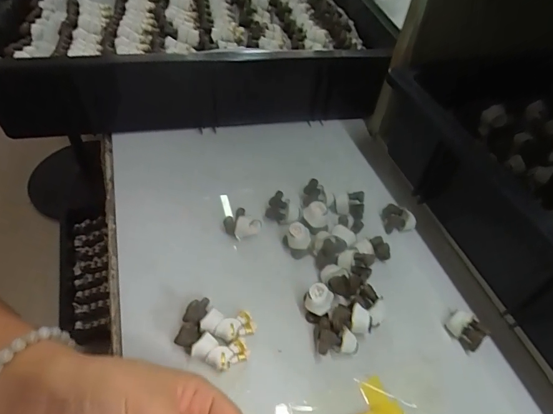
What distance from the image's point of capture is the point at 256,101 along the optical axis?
0.427 metres

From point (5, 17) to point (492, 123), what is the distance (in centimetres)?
56.3

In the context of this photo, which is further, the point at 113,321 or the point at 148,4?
the point at 148,4

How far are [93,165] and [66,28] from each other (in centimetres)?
113.7

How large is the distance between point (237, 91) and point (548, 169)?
29.8 centimetres

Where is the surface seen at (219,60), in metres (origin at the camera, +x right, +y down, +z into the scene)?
(-0.053, -0.136, 0.355)

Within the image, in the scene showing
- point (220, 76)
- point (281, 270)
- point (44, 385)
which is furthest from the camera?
point (220, 76)

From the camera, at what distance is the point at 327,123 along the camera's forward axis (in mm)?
474

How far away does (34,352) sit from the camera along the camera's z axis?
0.726 feet

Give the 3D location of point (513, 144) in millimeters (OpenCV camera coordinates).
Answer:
(226, -59, 363)

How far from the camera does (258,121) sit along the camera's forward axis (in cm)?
45.2

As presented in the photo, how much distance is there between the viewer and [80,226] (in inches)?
49.77

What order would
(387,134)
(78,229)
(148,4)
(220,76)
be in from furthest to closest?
1. (78,229)
2. (148,4)
3. (387,134)
4. (220,76)

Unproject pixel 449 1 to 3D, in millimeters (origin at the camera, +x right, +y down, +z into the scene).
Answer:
(151, -180, 335)

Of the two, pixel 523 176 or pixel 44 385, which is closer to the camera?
pixel 44 385

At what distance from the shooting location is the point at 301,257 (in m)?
0.333

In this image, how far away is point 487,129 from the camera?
1.240 feet

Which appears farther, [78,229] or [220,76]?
[78,229]

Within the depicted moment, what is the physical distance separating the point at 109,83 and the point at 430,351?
0.372 meters

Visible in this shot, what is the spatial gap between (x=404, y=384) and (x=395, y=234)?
137 mm

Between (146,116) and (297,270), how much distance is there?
236 mm

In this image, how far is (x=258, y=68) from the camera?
1.157 ft

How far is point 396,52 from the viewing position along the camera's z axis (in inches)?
14.30
